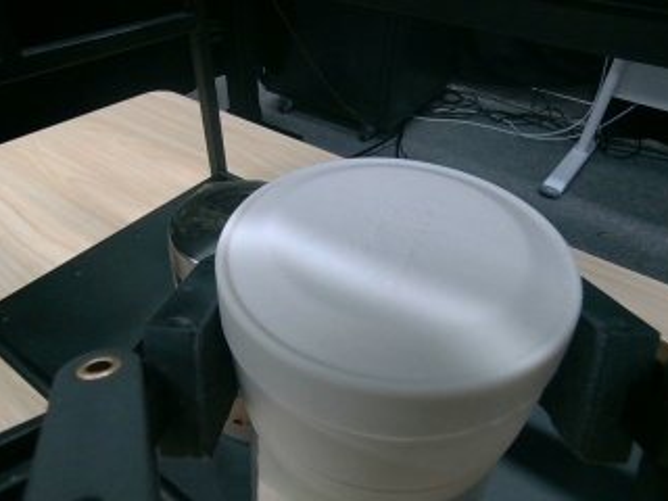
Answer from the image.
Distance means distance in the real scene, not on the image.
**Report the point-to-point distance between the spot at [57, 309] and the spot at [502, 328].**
~0.279 m

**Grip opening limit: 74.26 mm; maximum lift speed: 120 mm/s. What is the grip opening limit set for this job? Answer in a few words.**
74.26 mm

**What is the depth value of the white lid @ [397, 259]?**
Maybe 0.071 m.

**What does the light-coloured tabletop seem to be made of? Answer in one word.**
Wood

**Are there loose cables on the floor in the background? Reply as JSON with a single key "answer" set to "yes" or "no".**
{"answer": "yes"}

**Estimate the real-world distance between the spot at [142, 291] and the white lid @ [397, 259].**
The distance is about 0.252 m.

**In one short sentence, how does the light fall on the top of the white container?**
A soft, bright band of reflected light runs across the top.

